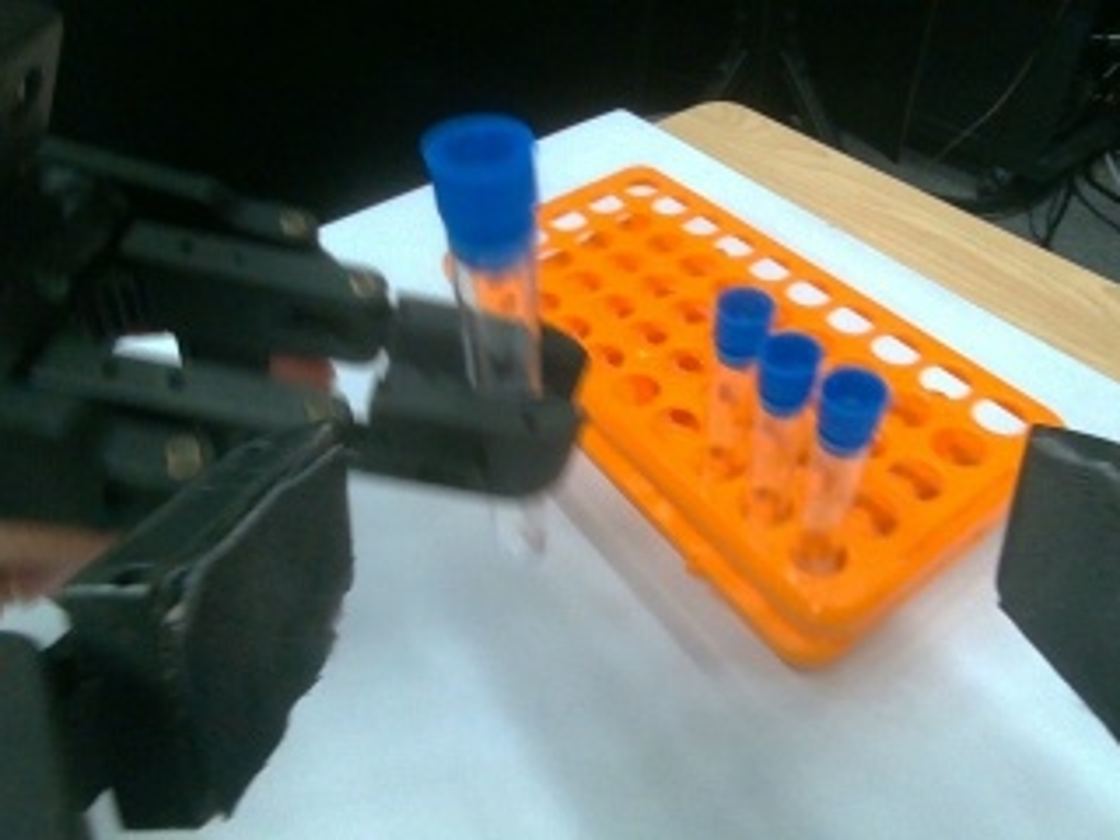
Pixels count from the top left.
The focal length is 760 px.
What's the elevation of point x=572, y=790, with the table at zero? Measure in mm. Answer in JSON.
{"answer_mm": 0}

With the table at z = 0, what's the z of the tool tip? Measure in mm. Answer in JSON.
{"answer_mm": 160}

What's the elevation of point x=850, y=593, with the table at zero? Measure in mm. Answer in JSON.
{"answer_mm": 48}

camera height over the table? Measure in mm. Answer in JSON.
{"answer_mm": 247}

